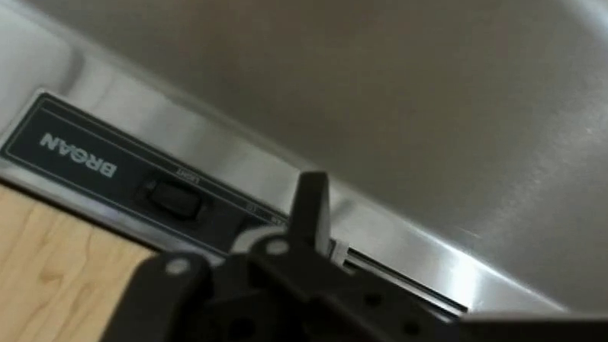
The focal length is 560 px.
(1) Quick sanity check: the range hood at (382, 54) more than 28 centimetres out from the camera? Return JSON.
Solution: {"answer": false}
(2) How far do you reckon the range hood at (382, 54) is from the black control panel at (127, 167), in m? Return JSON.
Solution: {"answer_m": 0.118}
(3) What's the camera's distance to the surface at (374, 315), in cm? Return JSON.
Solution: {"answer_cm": 8.8}
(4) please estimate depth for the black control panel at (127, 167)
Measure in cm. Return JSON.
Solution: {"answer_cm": 24.8}
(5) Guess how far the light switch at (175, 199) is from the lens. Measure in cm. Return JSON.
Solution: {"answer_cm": 25.1}
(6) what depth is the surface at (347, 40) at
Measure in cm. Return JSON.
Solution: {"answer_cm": 21.5}
